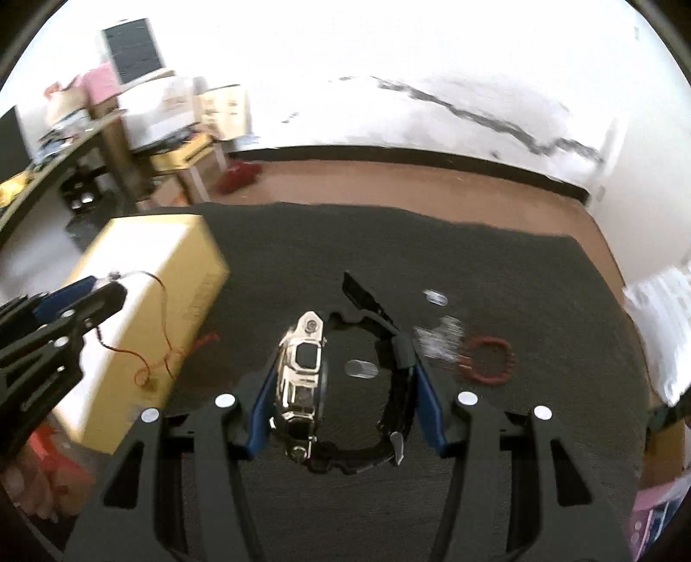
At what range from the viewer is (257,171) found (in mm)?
1430

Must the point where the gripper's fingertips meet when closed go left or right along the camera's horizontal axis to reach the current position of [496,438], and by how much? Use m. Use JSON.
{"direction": "right", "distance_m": 0.041}

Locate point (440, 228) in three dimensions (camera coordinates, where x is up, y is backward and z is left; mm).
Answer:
(87, -397, -148)

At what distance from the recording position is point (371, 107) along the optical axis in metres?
1.21

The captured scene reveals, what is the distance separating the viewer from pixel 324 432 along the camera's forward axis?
0.23 metres

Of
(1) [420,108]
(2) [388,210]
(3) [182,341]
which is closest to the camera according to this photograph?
(3) [182,341]

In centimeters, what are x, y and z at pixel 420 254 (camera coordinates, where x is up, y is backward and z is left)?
(4.1, -36.4, -10.3)

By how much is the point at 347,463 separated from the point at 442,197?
1314 mm

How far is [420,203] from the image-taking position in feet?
3.87

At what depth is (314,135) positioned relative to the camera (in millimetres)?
1393

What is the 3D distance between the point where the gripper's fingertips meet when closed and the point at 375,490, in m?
0.17

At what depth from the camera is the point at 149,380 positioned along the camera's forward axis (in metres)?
0.21

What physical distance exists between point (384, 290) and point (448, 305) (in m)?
0.08

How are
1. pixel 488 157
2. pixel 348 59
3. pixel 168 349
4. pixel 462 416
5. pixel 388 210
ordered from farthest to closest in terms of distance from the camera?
pixel 488 157 > pixel 348 59 > pixel 388 210 > pixel 168 349 > pixel 462 416

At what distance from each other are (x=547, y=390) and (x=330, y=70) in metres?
1.54

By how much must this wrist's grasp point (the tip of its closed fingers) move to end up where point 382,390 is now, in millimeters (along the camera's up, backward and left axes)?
(-71, -122, -34)

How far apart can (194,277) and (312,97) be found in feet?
4.51

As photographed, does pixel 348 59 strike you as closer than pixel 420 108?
Yes

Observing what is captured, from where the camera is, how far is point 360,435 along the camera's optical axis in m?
0.22

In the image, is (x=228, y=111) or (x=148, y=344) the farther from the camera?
(x=228, y=111)

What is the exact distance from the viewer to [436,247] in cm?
37.1

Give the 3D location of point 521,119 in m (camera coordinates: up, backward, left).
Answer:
(0.899, -1.017, -0.958)

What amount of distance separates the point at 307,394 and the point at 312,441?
0.063 ft

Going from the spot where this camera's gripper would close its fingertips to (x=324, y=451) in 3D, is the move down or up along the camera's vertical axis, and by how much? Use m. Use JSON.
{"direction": "down", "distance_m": 0.024}

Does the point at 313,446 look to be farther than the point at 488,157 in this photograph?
No

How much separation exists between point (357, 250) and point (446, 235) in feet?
0.47

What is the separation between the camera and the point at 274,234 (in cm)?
41.0
